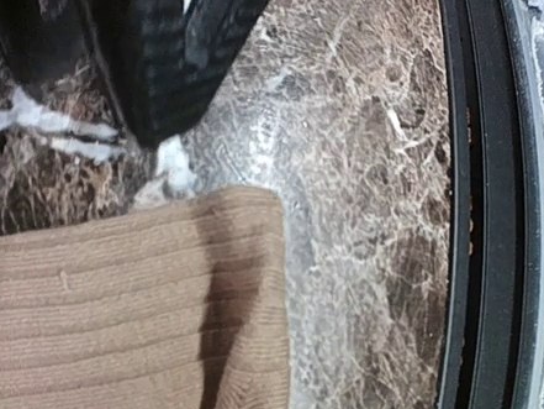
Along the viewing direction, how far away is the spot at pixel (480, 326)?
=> about 13.8 cm
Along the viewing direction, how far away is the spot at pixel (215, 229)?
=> about 9.7 cm
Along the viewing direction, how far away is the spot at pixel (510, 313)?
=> about 14.5 cm
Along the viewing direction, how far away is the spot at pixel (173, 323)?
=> about 9.0 cm
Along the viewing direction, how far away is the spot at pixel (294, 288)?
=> about 11.1 cm
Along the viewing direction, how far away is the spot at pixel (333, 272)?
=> about 11.7 cm
